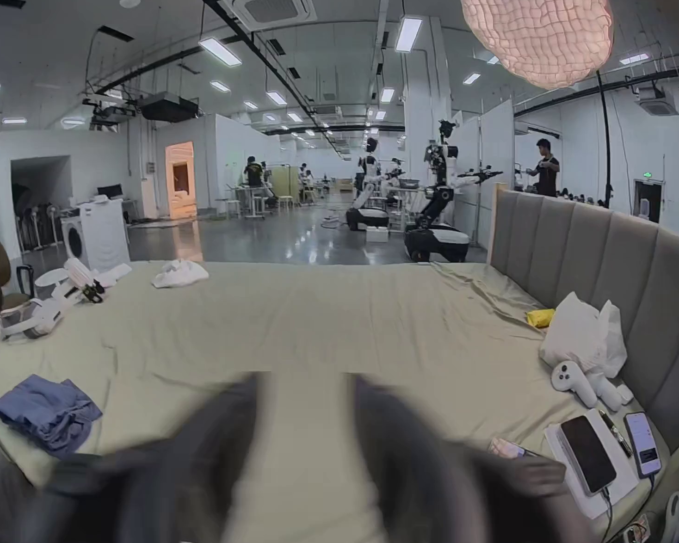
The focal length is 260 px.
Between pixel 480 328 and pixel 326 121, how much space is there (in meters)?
8.034

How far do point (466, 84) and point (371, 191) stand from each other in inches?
210.85

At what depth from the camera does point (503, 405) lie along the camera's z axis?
0.393 meters

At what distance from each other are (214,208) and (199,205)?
541mm

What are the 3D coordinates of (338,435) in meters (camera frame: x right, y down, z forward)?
(0.005, 0.257, 0.363)

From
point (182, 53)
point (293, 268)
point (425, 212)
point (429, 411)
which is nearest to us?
point (429, 411)

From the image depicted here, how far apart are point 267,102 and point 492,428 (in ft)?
28.434

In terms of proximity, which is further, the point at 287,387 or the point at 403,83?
the point at 403,83

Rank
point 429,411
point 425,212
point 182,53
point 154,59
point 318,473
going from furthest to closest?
point 154,59 > point 182,53 > point 425,212 > point 429,411 > point 318,473

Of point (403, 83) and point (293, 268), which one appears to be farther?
point (403, 83)

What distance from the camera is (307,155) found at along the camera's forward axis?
7.003 metres

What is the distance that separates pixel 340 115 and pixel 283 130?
1802 millimetres

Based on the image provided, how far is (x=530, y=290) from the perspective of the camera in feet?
2.609

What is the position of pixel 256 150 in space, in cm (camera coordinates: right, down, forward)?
(-240.2, -361.2, 696.8)

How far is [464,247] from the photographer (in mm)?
2571

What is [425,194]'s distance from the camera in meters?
2.719

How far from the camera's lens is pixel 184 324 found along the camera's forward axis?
0.633 m

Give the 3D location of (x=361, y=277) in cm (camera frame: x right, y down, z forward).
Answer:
(8.4, 2.2, 100.4)

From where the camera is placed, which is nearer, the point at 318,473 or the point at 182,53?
the point at 318,473

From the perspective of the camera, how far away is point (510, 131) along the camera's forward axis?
2.062 meters

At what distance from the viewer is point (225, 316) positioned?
2.289 feet

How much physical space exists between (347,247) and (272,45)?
6340 mm

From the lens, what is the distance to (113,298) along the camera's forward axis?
0.744m
